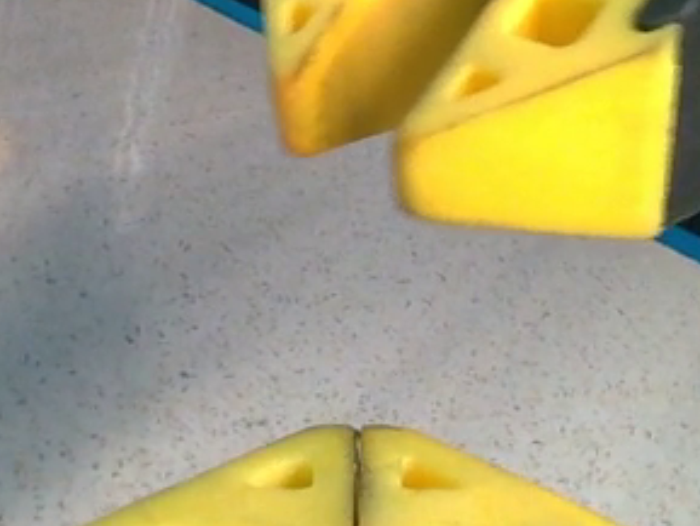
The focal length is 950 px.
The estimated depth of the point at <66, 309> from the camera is 442mm.
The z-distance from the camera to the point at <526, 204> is 127mm.
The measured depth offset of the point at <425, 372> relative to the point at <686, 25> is 369mm.
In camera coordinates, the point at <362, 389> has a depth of 458mm.
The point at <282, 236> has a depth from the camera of 551mm.
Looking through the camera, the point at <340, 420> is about 435mm away.
